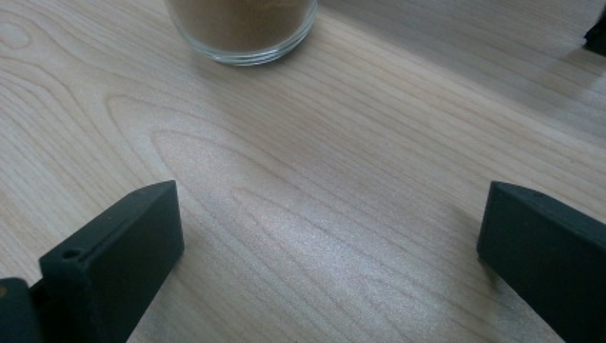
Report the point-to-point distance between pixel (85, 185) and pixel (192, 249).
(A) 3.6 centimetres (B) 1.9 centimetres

A

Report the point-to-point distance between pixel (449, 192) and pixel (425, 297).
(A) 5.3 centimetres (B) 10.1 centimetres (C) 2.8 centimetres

C

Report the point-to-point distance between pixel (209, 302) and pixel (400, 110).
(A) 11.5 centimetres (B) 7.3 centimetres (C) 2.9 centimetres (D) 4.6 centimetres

B

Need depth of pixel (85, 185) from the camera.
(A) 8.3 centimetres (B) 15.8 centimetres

A

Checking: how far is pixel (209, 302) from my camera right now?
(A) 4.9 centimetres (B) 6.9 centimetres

B

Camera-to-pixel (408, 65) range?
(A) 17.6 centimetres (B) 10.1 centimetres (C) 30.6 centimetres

B

